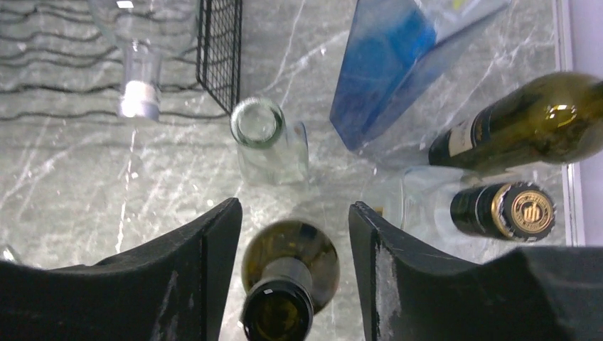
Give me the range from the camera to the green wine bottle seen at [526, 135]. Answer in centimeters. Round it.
About 24 centimeters
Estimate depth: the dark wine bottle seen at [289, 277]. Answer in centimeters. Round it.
About 14 centimeters
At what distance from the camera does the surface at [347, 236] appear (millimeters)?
About 410 millimeters
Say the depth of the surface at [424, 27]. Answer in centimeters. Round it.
About 16 centimeters
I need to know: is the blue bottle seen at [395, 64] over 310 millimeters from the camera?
No
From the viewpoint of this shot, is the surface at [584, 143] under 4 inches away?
No
